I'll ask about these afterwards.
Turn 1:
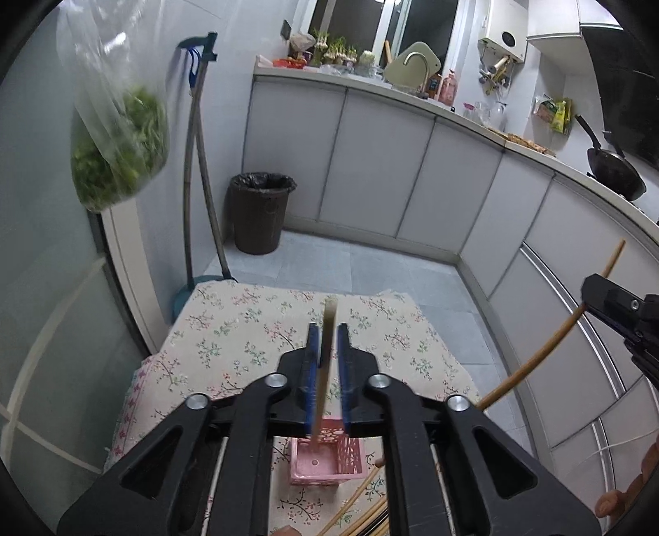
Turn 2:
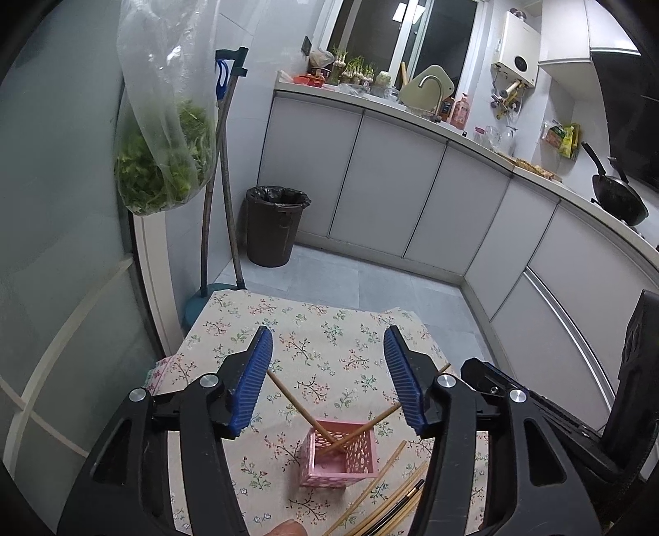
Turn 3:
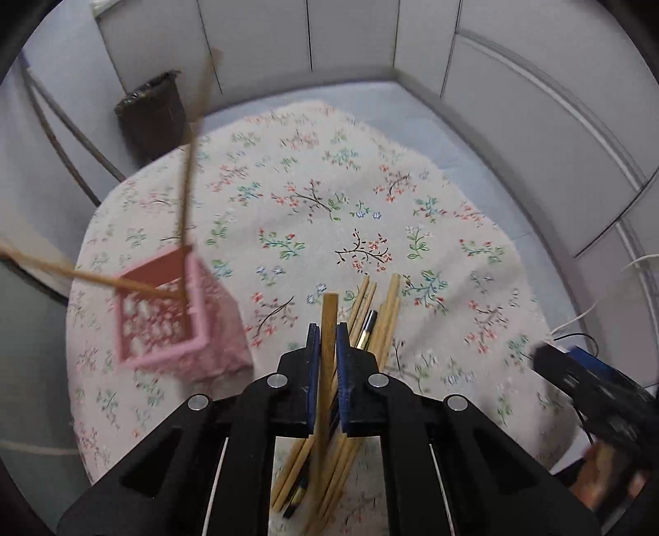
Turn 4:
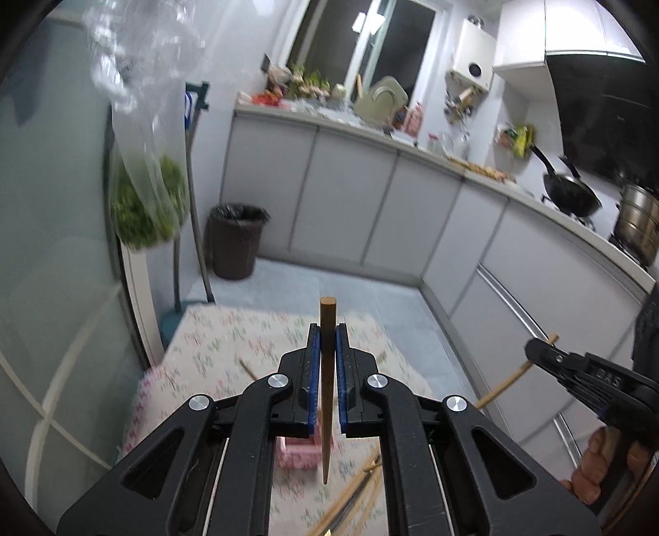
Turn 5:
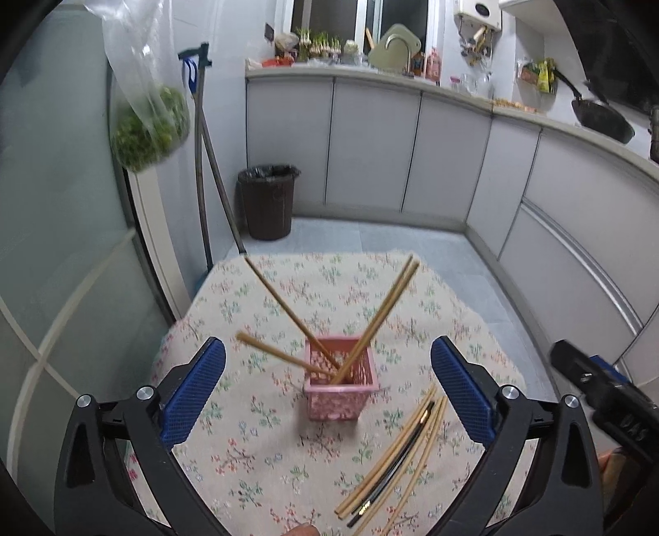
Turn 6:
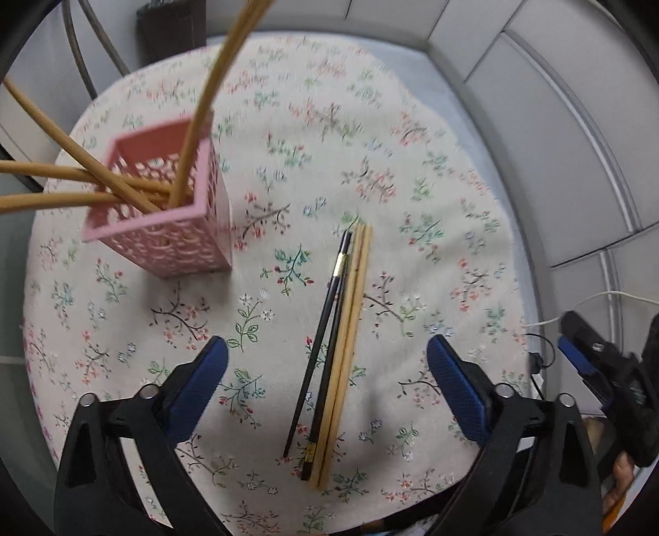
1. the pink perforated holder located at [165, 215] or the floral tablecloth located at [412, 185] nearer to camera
The pink perforated holder.
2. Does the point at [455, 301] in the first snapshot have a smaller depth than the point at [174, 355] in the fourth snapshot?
No.
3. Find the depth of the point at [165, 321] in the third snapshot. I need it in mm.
188 millimeters.
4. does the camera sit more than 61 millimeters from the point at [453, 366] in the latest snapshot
Yes.
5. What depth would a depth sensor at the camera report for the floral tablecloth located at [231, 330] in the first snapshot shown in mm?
423 millimeters.
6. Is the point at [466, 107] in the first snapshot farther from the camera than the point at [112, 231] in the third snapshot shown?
Yes.
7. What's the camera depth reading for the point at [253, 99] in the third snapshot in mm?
932 millimeters.
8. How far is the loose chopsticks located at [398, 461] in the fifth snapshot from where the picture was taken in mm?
252 millimeters.
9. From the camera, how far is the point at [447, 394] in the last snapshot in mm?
88 millimeters.
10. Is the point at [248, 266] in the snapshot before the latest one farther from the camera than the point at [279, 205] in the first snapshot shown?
No.
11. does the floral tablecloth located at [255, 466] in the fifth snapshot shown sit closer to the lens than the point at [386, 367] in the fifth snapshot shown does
Yes.
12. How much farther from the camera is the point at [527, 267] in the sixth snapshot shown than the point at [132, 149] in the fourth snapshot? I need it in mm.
464 millimeters.
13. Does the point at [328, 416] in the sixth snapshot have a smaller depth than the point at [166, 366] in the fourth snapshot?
Yes.
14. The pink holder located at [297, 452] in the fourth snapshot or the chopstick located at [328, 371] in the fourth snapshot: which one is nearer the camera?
The chopstick.
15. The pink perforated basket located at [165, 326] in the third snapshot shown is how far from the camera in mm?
187 millimeters.
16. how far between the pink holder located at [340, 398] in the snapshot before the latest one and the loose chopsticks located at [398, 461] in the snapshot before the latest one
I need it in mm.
129 millimeters.
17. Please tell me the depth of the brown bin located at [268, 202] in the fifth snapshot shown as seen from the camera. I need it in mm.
1025 millimeters.
